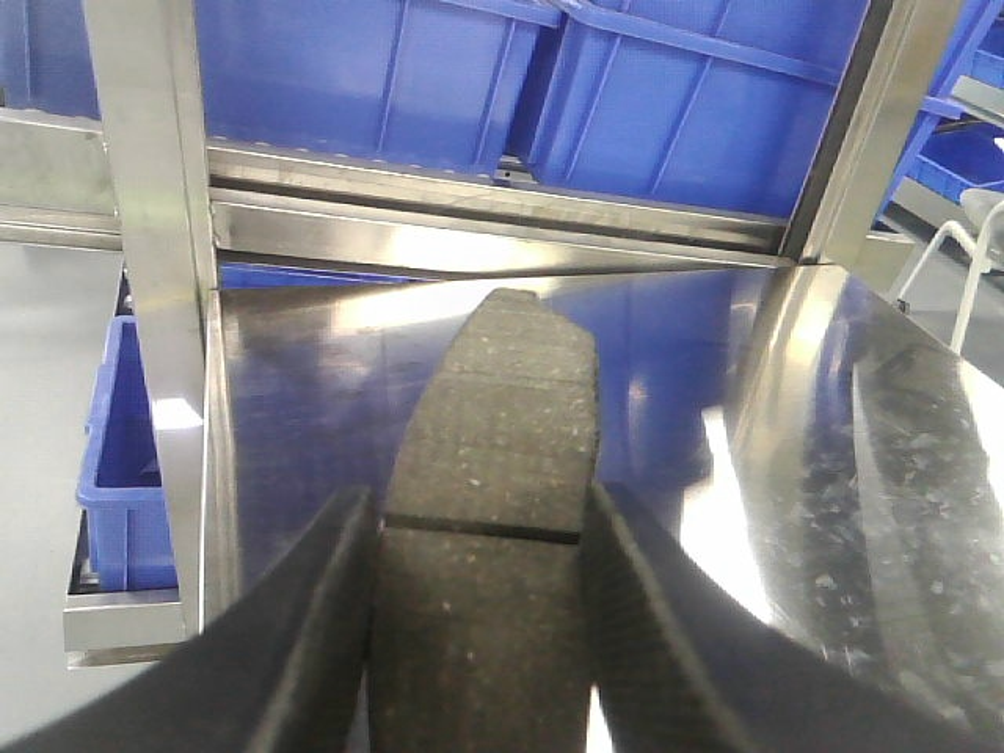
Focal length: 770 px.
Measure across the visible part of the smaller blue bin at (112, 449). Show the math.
Real span ≈ 27.2 cm
Endpoints: (99, 369), (136, 589)
Apparent span = sqrt((136 - 99)^2 + (589 - 369)^2) = 223 px
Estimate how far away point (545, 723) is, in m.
0.101
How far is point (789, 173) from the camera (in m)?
0.832
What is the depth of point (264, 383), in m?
0.527
